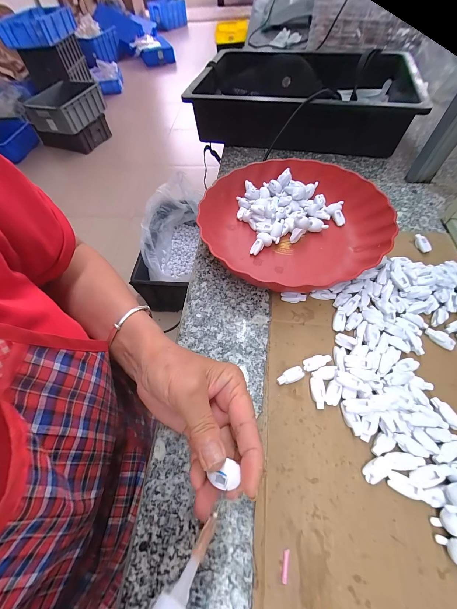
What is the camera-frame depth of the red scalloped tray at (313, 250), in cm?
34.2
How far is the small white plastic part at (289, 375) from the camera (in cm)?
24.3
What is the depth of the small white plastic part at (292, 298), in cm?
28.9
